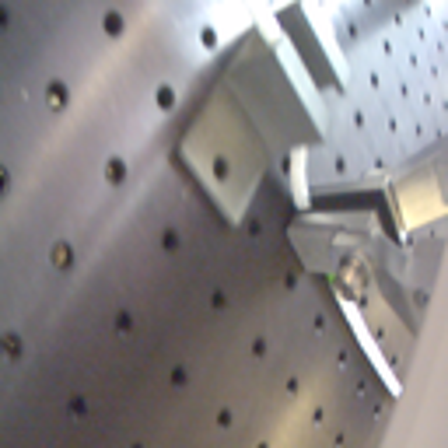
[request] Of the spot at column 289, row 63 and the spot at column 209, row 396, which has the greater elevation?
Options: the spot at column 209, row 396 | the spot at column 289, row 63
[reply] the spot at column 289, row 63
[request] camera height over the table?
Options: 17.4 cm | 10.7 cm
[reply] 10.7 cm
